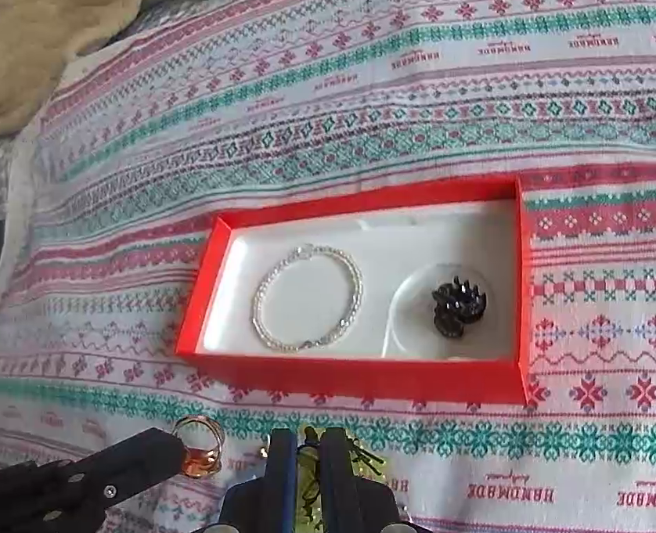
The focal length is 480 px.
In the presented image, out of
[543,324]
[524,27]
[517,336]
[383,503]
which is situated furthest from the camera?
[524,27]

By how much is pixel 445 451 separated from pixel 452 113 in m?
0.221

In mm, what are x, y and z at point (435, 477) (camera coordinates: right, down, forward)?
(53, 100, 212)

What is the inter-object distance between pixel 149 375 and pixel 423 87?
11.44 inches

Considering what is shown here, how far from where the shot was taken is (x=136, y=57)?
0.541 m

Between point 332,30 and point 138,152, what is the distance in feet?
0.784

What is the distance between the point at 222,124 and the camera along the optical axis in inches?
17.30

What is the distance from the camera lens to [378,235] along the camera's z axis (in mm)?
258

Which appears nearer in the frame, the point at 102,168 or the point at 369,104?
the point at 369,104

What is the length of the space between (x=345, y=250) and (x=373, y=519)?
0.625ft

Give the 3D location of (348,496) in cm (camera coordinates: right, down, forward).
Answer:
(0.4, 4.5, 8.8)

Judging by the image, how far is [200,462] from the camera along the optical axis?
0.637 ft

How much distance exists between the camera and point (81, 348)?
1.126 ft

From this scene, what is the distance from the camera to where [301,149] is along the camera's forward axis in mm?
354

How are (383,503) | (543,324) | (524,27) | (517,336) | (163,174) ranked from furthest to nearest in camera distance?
(163,174) > (524,27) > (543,324) > (517,336) > (383,503)

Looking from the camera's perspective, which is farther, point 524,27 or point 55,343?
point 55,343

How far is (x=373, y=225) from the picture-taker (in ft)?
0.856

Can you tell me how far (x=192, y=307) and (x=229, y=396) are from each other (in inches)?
2.58

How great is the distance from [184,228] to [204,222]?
0.025 m

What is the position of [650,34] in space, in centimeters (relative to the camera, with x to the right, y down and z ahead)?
(24.5, -18.5, 27.7)

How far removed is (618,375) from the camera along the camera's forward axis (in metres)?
0.196

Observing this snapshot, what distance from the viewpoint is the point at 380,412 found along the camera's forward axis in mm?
245

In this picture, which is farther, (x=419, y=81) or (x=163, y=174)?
(x=163, y=174)
